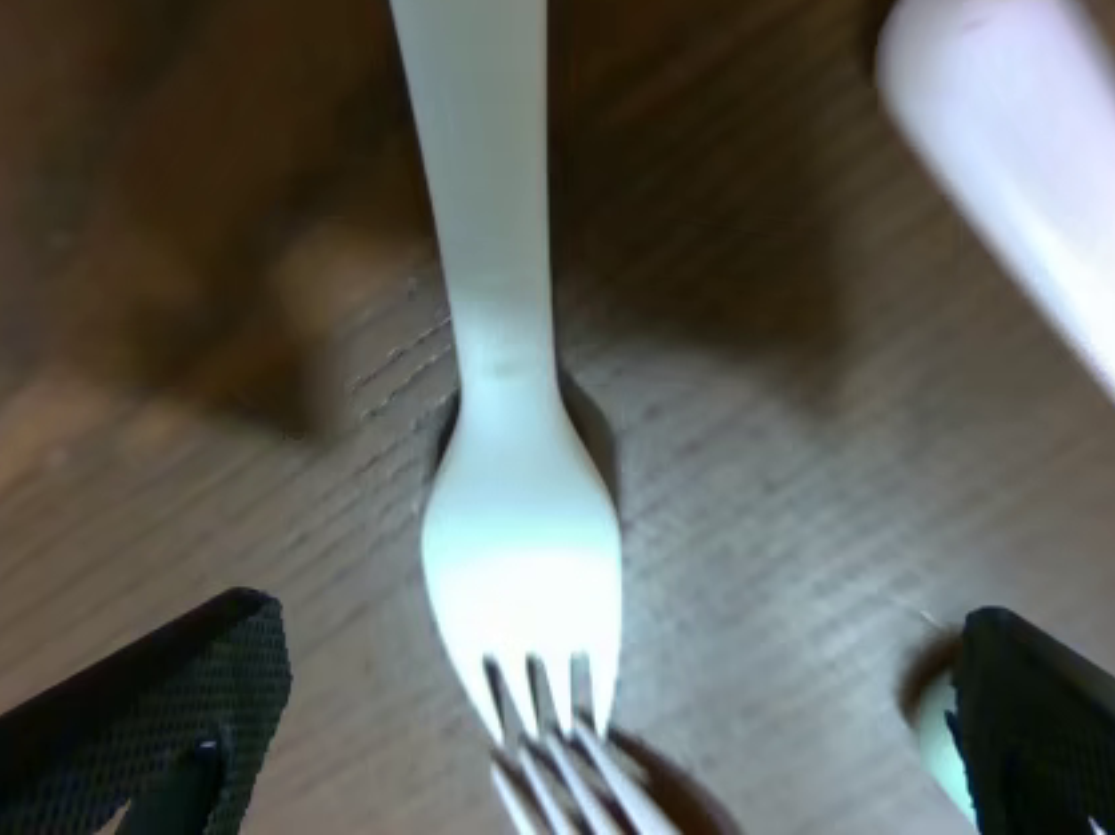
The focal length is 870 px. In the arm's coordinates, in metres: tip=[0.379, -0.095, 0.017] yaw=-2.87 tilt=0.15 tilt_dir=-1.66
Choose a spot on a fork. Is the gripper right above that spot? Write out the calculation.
Fork: at (518, 537)
Spot straight below the gripper: (604, 569)
Error right in the image ~ -0.011 m
Error up in the image ~ 0.006 m
Image right, in the arm's axes = (cos(yaw), sin(yaw)) = (cos(-2.87), sin(-2.87)) = (-0.963, -0.268)
Image up, in the arm's axes = (-sin(yaw), cos(yaw)) = (0.268, -0.963)
Move = error right * image right + error up * image up = -0.011 * (-0.963, -0.268) + 0.006 * (0.268, -0.963) = (0.012, -0.003) m
Goal = tip + move = (0.379, -0.095) + (0.012, -0.003) = (0.391, -0.098) m
Length of the move = sqrt(0.012**2 + (-0.003)**2) = 0.012 m
Lined up (within 0.02 m)? 0.012 < 0.02, so yes
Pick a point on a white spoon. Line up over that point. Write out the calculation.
White spoon: at (1004, 89)
Spot straight below the gripper: (604, 569)
Error right in the image ~ 0.047 m
Error up in the image ~ 0.062 m
Image right, in the arm's axes = (cos(yaw), sin(yaw)) = (cos(-2.87), sin(-2.87)) = (-0.963, -0.268)
Image up, in the arm's axes = (-sin(yaw), cos(yaw)) = (0.268, -0.963)
Move = error right * image right + error up * image up = 0.047 * (-0.963, -0.268) + 0.062 * (0.268, -0.963) = (-0.029, -0.072) m
Goal = tip + move = (0.379, -0.095) + (-0.029, -0.072) = (0.350, -0.167) m
Length of the move = sqrt((-0.029)**2 + (-0.072)**2) = 0.078 m
Already lined up (within 0.02 m)? 0.078 >= 0.02, so no
